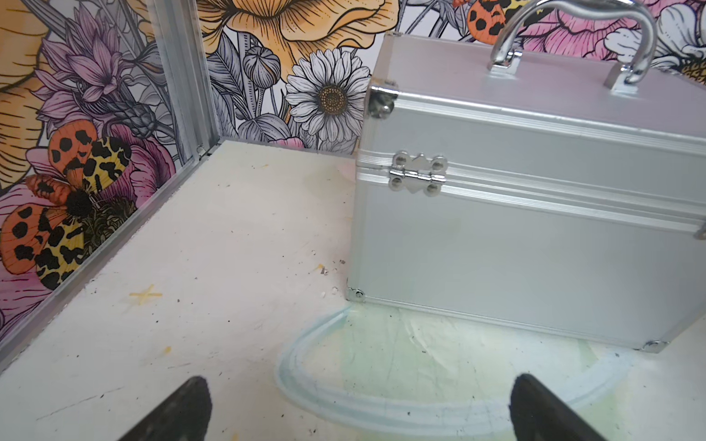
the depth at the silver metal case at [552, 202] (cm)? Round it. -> Close to 17 centimetres.
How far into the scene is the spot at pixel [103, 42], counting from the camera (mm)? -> The camera is 309 millimetres from the spot at pixel [103, 42].
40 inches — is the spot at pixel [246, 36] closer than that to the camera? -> Yes
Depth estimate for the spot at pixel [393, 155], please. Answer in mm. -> Around 172 millimetres.
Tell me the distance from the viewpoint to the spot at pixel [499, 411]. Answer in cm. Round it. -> Around 20 centimetres.
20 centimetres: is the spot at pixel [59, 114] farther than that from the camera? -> Yes
